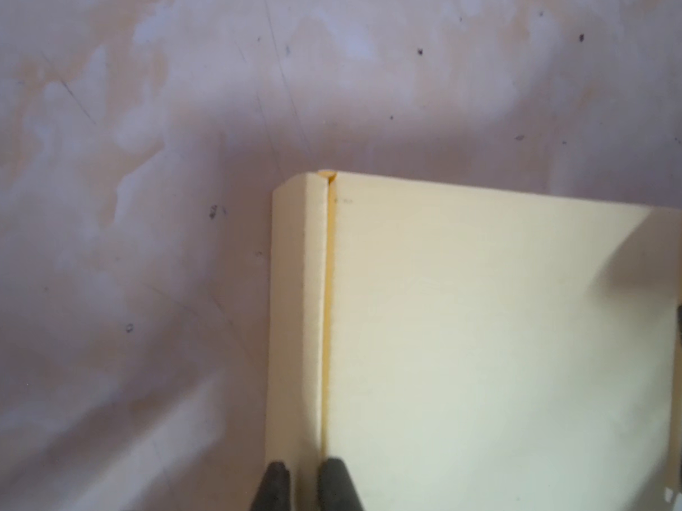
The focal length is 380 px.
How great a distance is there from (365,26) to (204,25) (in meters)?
0.06

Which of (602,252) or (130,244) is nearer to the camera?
(130,244)

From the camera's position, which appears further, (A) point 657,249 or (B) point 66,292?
(A) point 657,249

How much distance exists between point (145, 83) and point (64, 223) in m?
0.04

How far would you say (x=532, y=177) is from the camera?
0.644ft

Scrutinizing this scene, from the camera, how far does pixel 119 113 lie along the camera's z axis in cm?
10.4

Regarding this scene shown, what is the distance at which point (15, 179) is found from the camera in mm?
92

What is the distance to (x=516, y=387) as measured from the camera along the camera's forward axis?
4.72 inches

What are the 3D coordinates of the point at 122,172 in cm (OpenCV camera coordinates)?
(-6.3, -2.2, 10.4)

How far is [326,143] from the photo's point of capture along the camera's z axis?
0.14m

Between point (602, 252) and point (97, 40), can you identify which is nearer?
point (97, 40)

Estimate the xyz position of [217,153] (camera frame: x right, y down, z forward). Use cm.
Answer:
(-4.0, -3.0, 11.8)

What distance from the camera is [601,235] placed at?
0.444 feet

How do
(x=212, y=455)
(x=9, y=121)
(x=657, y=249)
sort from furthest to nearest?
(x=657, y=249) → (x=212, y=455) → (x=9, y=121)

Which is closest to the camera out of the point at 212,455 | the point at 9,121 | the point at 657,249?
the point at 9,121

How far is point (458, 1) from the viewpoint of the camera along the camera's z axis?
0.17m

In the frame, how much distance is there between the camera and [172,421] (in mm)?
112

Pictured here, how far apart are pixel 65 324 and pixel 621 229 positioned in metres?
0.18

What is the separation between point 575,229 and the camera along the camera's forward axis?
0.13m

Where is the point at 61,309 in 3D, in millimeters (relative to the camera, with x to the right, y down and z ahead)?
(-77, 14, 97)

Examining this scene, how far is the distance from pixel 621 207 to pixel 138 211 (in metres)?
0.16
